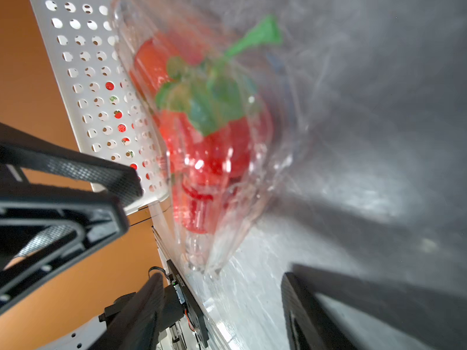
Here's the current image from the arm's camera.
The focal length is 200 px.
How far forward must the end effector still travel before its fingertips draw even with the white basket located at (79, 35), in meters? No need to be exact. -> 0.17 m forward.
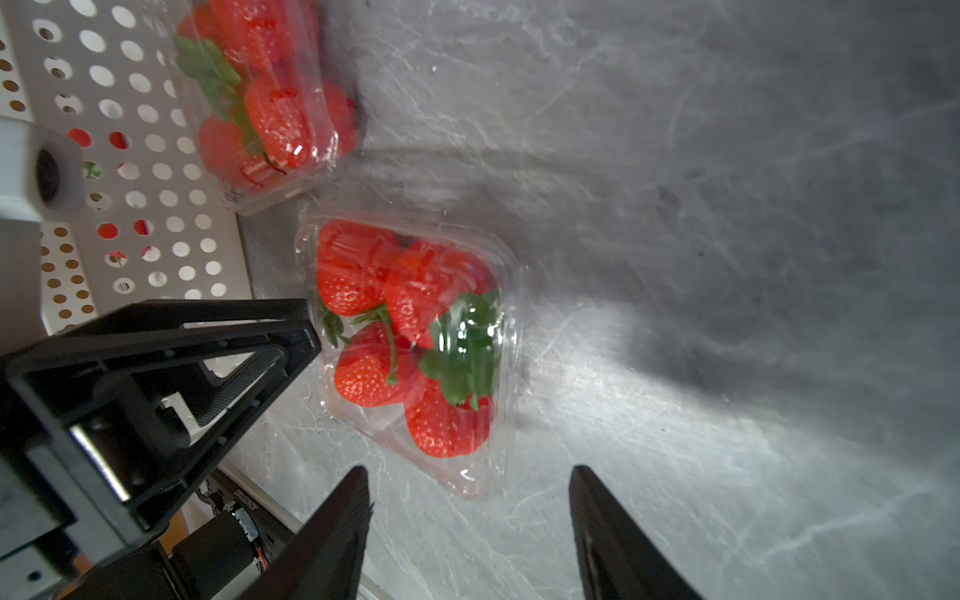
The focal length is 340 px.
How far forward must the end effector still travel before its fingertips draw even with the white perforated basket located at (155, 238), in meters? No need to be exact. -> 0.14 m forward.
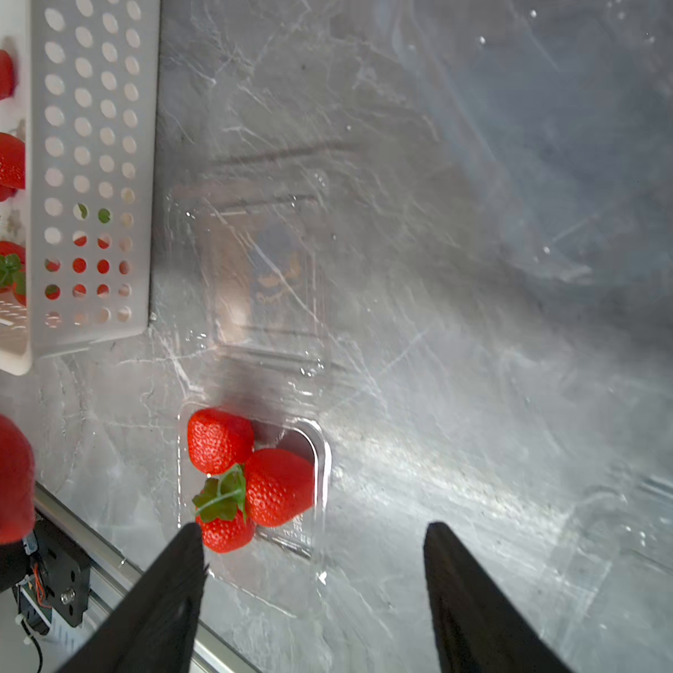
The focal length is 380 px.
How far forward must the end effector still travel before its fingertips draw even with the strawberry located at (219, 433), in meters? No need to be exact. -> 0.10 m forward.
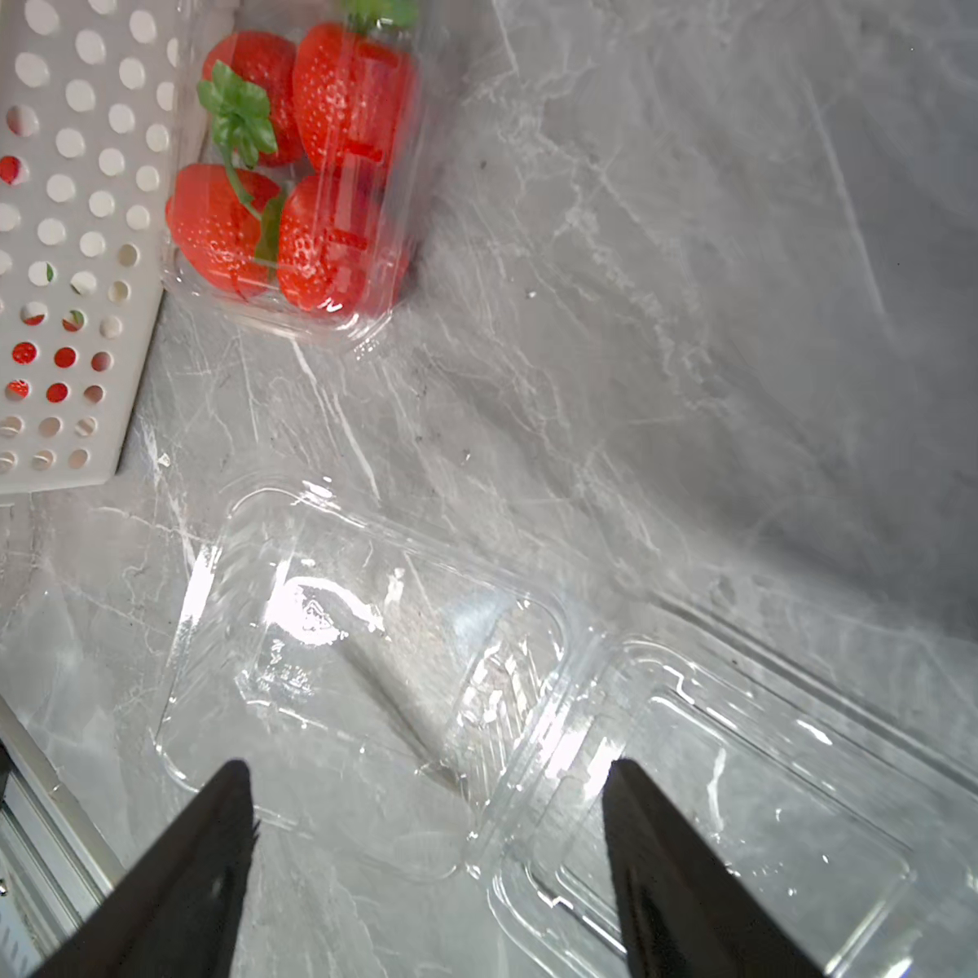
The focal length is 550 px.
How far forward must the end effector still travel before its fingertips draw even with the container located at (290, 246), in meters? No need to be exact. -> 0.11 m forward.
